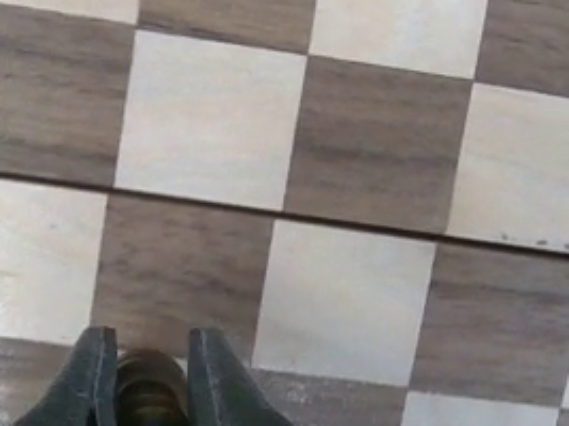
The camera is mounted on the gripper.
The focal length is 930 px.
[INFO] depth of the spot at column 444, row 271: 18 cm
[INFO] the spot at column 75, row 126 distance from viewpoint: 16 cm
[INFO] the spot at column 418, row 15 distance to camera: 17 cm
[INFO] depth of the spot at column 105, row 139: 16 cm
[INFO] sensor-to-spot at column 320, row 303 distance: 17 cm
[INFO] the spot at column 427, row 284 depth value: 18 cm
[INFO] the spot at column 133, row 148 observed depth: 16 cm
